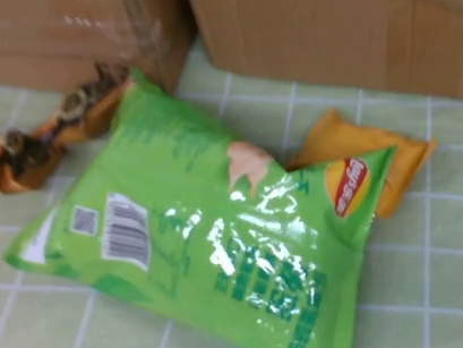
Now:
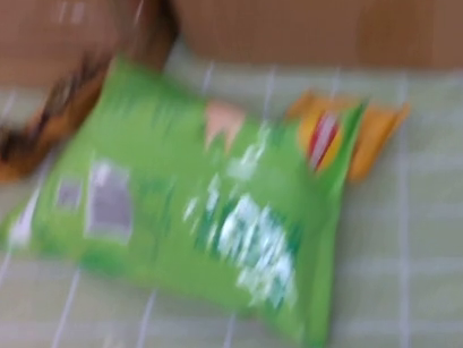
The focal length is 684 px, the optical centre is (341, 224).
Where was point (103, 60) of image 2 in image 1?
[121, 71]
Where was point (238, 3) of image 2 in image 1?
[266, 18]
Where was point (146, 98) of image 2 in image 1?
[170, 125]
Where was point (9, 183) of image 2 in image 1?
[21, 194]
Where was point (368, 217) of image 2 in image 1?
[391, 255]
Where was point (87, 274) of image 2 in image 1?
[100, 301]
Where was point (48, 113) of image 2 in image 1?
[62, 121]
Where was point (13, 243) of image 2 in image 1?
[26, 262]
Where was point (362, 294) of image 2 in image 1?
[382, 340]
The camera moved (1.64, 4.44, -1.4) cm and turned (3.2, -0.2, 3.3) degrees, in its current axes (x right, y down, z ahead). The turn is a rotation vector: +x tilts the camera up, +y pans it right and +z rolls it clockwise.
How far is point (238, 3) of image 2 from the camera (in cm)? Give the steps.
In image 1: (266, 18)
Lens distortion: small
Corrected for the turn = (266, 18) rotated by (-3.2, 0.2, -3.3) degrees = (259, 64)
Disparity in y = 64 − 3 = 61 px
Pixels from centre = 64 − 224 = -160 px
Depth = (focal length × move down − pixels from centre × move ahead) / disparity = (684 × 4.44 − (-160) × (-1.4)) / 61 = (3036.96 − 224) / 61 = 2812.96 / 61 = 46.1 cm
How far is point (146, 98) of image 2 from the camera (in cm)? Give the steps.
In image 1: (170, 125)
Lens distortion: small
Corrected for the turn = (170, 125) rotated by (-3.2, 0.2, -3.3) degrees = (169, 174)
Disparity in y = 174 − 98 = 76 px
Pixels from centre = 174 − 224 = -50 px
Depth = (focal length × move down − pixels from centre × move ahead) / disparity = (684 × 4.44 − (-50) × (-1.4)) / 76 = (3036.96 − 70) / 76 = 2966.96 / 76 = 39.0 cm
